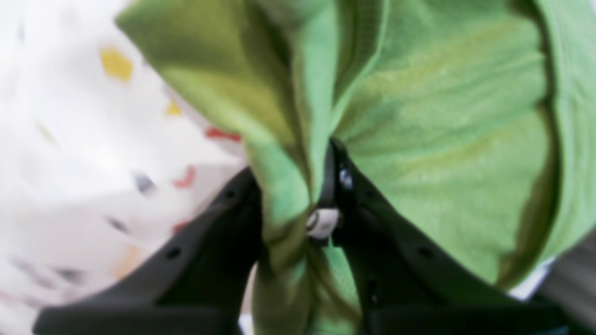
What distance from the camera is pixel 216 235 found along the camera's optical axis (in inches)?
2.74

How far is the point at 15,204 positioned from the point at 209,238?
92 millimetres

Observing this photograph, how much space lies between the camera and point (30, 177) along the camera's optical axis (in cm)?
9.5

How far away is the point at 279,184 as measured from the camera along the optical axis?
0.293 ft

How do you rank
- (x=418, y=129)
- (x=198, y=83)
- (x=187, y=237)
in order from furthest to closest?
(x=418, y=129) > (x=198, y=83) > (x=187, y=237)

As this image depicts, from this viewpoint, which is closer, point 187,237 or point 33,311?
point 187,237

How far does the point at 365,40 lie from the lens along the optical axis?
10.2cm

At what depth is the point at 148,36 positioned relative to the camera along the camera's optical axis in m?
0.089

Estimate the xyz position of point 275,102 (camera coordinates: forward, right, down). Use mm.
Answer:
(97, -11, -26)

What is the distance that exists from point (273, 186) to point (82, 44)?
8.3 centimetres

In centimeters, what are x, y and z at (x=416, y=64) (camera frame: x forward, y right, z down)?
(11.1, 5.0, -4.6)

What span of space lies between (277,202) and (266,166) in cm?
1.3

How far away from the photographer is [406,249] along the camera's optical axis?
0.063 metres

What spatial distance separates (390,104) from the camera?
109mm

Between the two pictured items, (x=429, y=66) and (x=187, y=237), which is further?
(x=429, y=66)

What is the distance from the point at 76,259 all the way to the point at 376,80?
0.151 m

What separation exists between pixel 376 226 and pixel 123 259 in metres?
0.112

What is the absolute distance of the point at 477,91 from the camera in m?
0.120

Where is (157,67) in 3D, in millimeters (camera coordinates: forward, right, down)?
(93, -54, -38)

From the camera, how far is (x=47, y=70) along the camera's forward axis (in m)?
0.087

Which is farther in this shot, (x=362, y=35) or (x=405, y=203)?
(x=405, y=203)

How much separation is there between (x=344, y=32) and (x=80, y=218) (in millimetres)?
132

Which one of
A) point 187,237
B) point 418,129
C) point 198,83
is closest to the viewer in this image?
point 187,237
